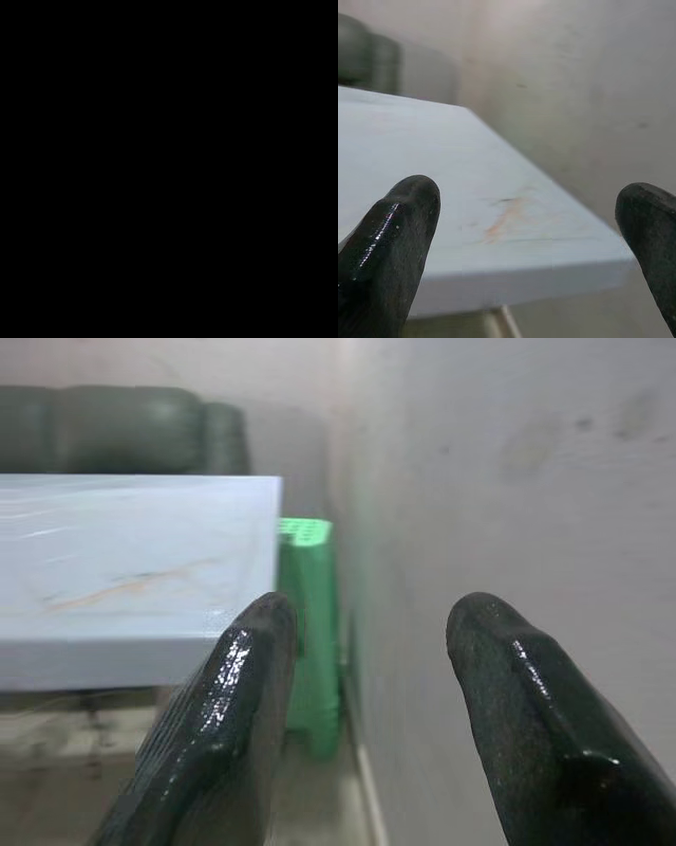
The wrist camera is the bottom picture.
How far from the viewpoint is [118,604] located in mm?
361

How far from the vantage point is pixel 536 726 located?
0.06 metres

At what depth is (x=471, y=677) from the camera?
8.8 cm

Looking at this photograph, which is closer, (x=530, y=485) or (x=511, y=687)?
(x=511, y=687)

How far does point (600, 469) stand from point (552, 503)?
1.85 inches

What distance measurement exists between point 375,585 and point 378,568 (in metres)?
0.04

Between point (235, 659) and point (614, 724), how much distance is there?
0.06 meters

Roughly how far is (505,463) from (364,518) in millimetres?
604

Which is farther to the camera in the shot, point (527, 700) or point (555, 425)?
point (555, 425)

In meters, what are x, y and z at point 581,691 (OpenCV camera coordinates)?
(0.036, 0.016, 0.064)

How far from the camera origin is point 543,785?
61mm

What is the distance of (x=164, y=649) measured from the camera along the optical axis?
0.32m

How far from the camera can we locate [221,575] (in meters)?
0.43

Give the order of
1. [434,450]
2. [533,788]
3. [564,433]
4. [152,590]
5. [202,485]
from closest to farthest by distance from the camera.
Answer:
1. [533,788]
2. [564,433]
3. [152,590]
4. [434,450]
5. [202,485]

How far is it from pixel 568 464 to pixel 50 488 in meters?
0.93

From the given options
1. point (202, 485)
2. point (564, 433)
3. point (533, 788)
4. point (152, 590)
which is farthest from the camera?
point (202, 485)

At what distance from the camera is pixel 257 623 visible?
3.04 inches

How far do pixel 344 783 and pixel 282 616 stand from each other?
1.00 metres

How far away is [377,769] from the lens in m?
0.89

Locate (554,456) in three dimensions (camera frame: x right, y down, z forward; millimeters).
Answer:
(149, -90, 294)

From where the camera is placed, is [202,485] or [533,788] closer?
[533,788]

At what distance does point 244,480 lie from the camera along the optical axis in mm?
880

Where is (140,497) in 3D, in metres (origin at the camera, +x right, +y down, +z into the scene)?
(-0.390, -0.176, 0.840)
